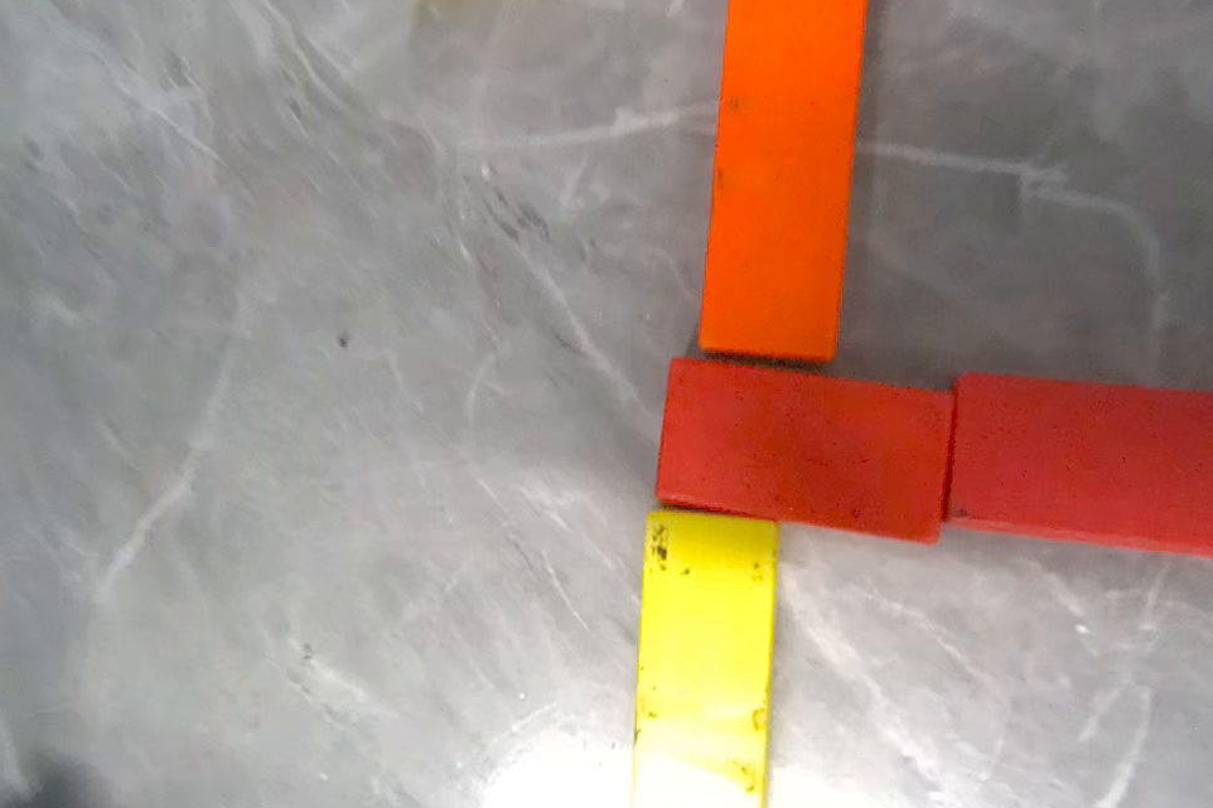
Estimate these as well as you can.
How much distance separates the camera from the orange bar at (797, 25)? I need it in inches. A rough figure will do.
It's roughly 7 in from the lens.

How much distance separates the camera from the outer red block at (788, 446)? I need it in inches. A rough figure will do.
It's roughly 7 in from the lens.

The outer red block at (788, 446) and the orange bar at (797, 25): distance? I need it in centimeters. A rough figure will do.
They're about 8 cm apart.

